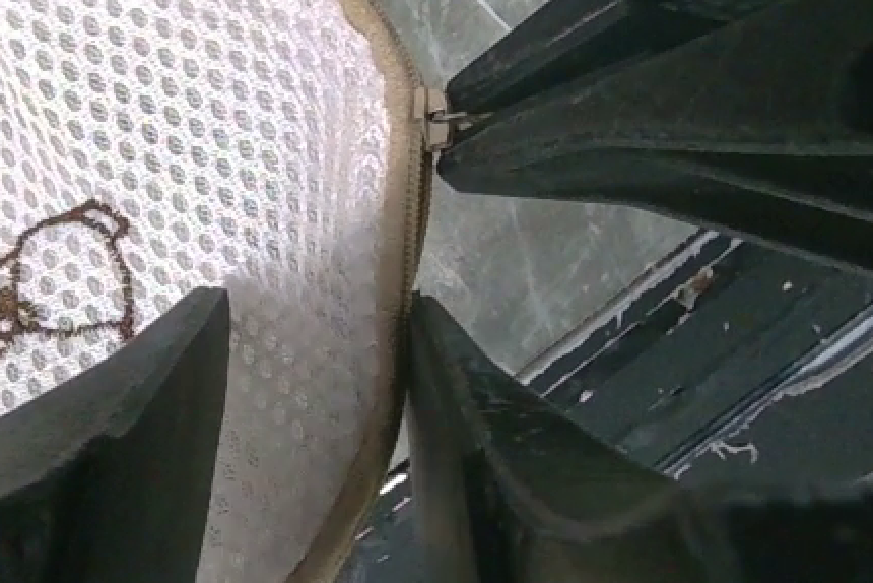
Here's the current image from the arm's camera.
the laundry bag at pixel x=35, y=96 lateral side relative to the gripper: Left
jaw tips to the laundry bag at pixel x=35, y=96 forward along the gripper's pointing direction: 3 cm
